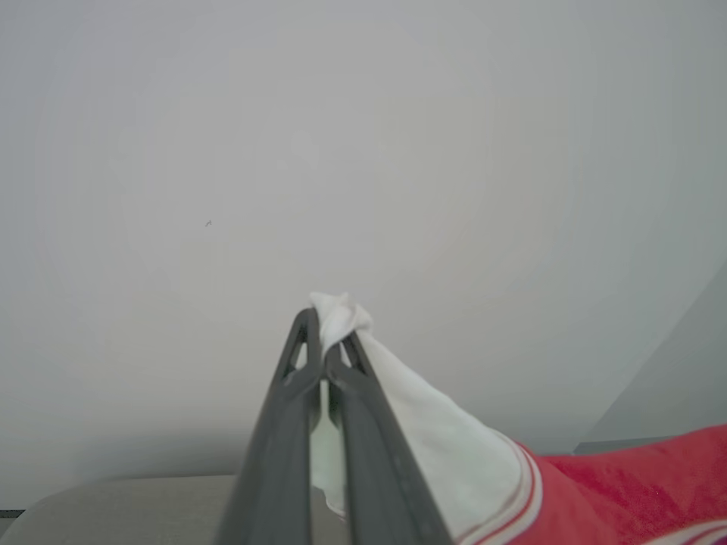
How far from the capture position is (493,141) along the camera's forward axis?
0.40m

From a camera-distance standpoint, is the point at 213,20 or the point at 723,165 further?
the point at 723,165

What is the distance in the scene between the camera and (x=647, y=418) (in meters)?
0.68

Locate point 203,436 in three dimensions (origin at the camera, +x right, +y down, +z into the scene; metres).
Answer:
(-0.257, 0.265, 0.578)

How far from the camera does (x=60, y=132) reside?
33.3 centimetres

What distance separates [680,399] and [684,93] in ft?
1.70

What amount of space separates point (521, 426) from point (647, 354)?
0.22 meters

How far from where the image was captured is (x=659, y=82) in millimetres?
390

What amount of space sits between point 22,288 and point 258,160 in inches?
13.62

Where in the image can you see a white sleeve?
(439,446)

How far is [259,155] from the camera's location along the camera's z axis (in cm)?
37.2

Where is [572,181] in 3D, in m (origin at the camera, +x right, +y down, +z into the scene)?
(0.231, -0.102, 0.432)

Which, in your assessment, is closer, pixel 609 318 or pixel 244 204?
pixel 244 204

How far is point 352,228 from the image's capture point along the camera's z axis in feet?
1.40

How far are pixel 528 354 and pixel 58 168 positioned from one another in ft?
2.09

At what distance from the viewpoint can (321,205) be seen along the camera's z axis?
0.41 meters

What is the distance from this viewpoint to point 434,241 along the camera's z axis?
448 millimetres

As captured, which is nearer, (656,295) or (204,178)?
(204,178)
